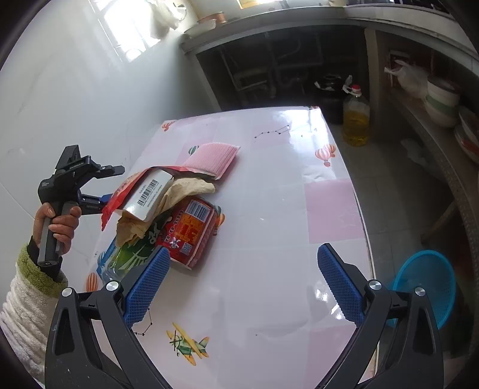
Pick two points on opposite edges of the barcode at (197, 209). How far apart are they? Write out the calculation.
Real size ≈ 2.8 cm
Endpoints: (188, 205), (208, 215)
Size in the image = √((208 − 188)² + (215 − 205)²) = 22 px
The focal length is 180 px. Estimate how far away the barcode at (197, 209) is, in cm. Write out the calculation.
Distance from the camera = focal length × real size / size in the image = 180 × 2.8 / 22 = 22.9 cm
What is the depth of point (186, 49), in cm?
78.4
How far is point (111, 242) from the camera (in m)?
0.300
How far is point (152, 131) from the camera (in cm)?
61.7
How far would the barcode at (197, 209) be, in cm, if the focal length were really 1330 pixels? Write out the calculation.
Distance from the camera = focal length × real size / size in the image = 1330 × 2.8 / 22 = 169.3 cm
